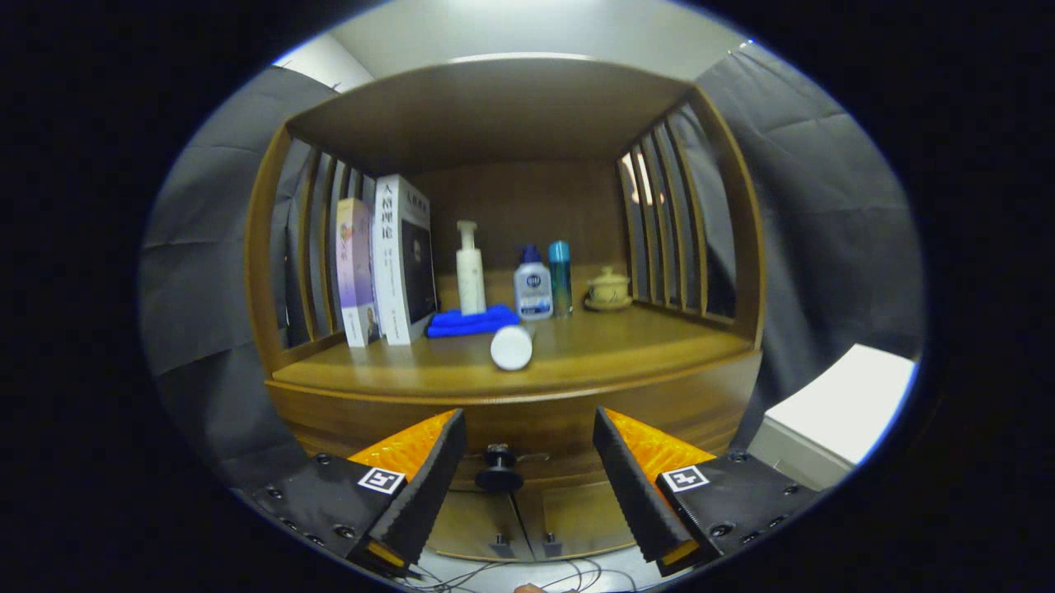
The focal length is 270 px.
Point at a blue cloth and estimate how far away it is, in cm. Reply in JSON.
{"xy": [452, 324], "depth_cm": 37.1}
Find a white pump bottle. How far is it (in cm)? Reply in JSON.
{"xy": [471, 264], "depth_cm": 42.2}
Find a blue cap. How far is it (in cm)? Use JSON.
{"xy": [558, 248], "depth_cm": 43.1}
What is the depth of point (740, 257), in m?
0.220
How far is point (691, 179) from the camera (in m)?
0.286
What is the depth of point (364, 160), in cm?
35.0
